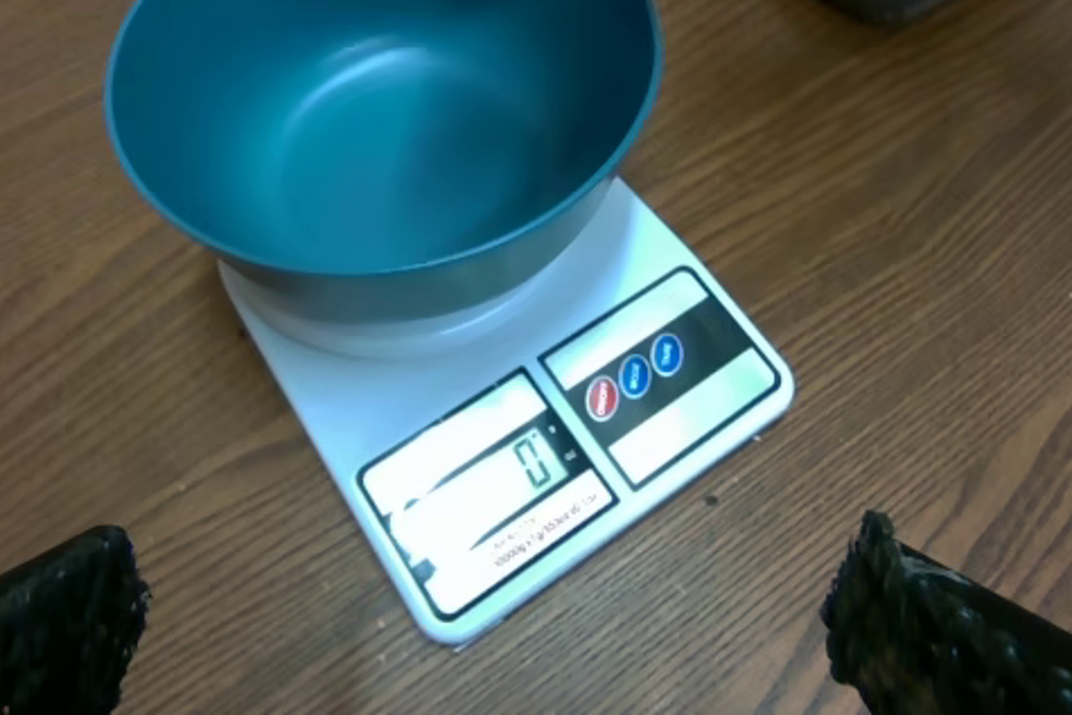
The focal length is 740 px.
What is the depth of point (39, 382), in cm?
28.4
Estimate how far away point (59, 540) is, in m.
0.25
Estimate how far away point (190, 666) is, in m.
0.23
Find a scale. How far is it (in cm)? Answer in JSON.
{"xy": [511, 420], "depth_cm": 24.8}
